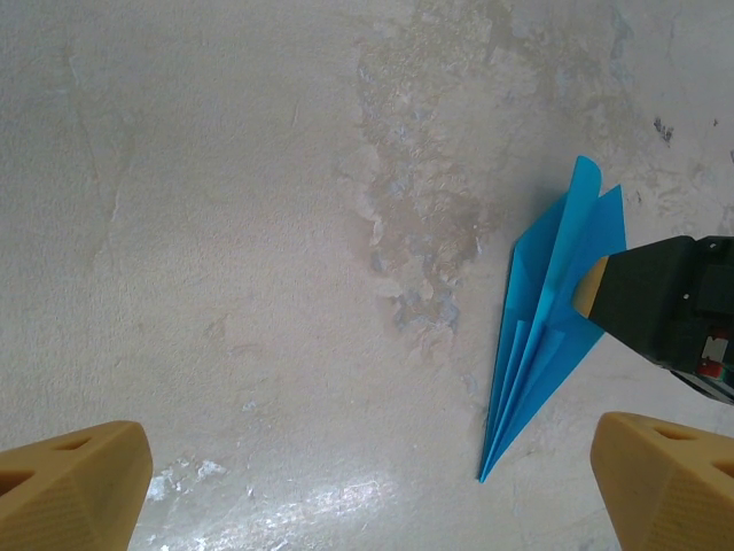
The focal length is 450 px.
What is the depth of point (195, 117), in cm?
18.0
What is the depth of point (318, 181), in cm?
20.8
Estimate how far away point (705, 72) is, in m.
0.418
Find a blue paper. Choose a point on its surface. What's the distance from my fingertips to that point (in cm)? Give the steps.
Where the fingertips would meet: pixel (366, 435), depth ≈ 9.4 cm
Blue paper: pixel (546, 339), depth ≈ 26.3 cm
Forward = object depth - fingertip depth = 26.3 - 9.4 = 16.9 cm
Right of the fingertips ≈ 10.8 cm
Down from the fingertips ≈ 0.5 cm
Straight-line distance = √(forward² + right² + down²) = √(16.9² + 10.8² + 0.5²) = 20.1 cm
